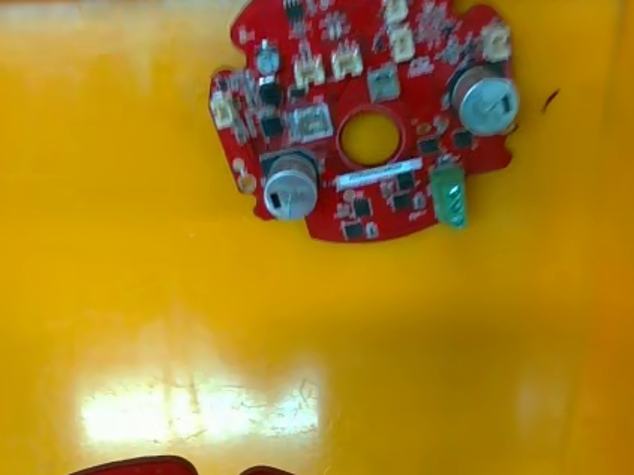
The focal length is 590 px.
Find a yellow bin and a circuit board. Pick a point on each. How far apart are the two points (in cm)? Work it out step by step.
Yellow bin: at (544, 394), depth ≈ 22.9 cm
Circuit board: at (312, 51), depth ≈ 17.0 cm
Offset in the image plane ≈ 14.4 cm
Depth offset = 22.9 - 17.0 = 5.9 cm
Total distance = √(offset in the image plane² + depth offset²) = √(14.4² + 5.9²) = 15.6 cm
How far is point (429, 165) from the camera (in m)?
0.189
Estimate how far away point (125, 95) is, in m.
0.188
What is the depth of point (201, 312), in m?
0.219
